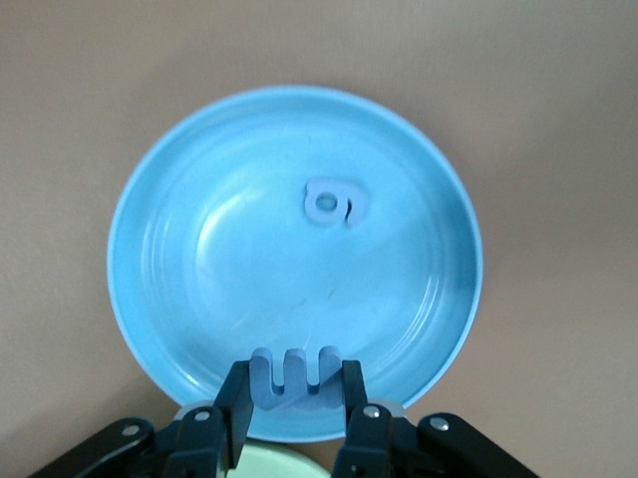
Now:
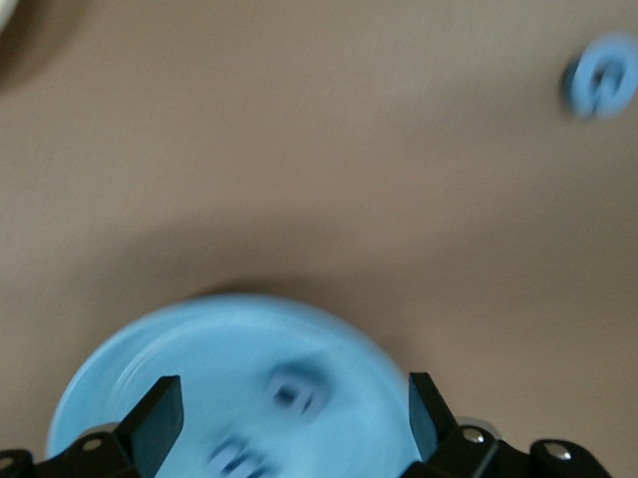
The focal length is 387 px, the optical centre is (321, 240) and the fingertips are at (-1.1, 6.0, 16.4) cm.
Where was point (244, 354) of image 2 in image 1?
[277, 170]
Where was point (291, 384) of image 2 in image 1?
[328, 192]
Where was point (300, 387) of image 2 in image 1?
[338, 193]
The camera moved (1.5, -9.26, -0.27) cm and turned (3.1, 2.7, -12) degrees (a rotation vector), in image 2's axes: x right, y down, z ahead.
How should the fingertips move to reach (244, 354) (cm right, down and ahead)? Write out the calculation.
Match in image 1: (277, 170)
Lens distortion: small
Without the rotation = (277, 170) rotated by (-3.1, -2.7, 12) degrees = (272, 181)
Shift in y = 181 - 354 = -173 px
Pixels from centre = 181 - 240 = -59 px
Depth = (focal length * move down - pixels from centre * move ahead) / shift = (387 * (-9.26) - (-59) * (-0.27)) / (-173) = (-3583.62 - 15.93) / (-173) = -3599.55 / (-173) = 20.8 cm
Right of the camera = (x - centre x) * depth / focal length = (244 - 321) * 20.8 / 387 = -4.1 cm
Down from the camera = (y - centre y) * depth / focal length = (354 - 240) * 20.8 / 387 = 6.1 cm
Offset = (right, down, depth) - fingertips = (-4.1, 6.1, 20.8) - (-1.1, 6.0, 16.4) = (-3.0, 0.1, 4.4) cm
If I closed now, would that point be between the fingertips? no
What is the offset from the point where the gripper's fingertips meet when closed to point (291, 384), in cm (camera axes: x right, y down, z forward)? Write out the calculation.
Match in image 1: (328, 192)
Lens distortion: small
Without the rotation = (328, 192) rotated by (-3.1, -2.7, 12) degrees = (317, 214)
Shift in y = 214 - 384 = -170 px
Pixels from centre = 214 - 240 = -26 px
Depth = (focal length * move down - pixels from centre * move ahead) / shift = (387 * (-9.26) - (-26) * (-0.27)) / (-170) = (-3583.62 - 7.02) / (-170) = -3590.64 / (-170) = 21.1 cm
Right of the camera = (x - centre x) * depth / focal length = (291 - 321) * 21.1 / 387 = -1.6 cm
Down from the camera = (y - centre y) * depth / focal length = (384 - 240) * 21.1 / 387 = 7.9 cm
Offset = (right, down, depth) - fingertips = (-1.6, 7.9, 21.1) - (-1.1, 6.0, 16.4) = (-0.5, 1.9, 4.7) cm
If I closed now, would that point be between the fingertips? no
